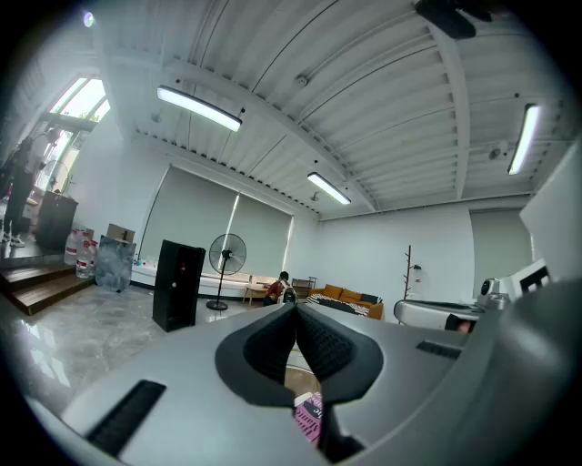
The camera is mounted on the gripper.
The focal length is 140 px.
[request] What distance separates the spot at pixel (x=177, y=188) from the camera (meters)?
[reply] 2.33 m
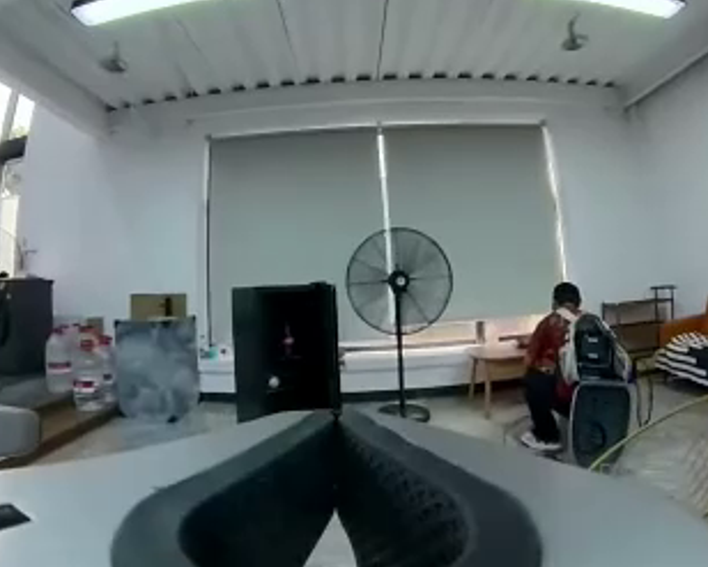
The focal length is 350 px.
[request] What distance separates the spot at pixel (x=316, y=152) from the camera (meters)?
[reply] 3.09 m
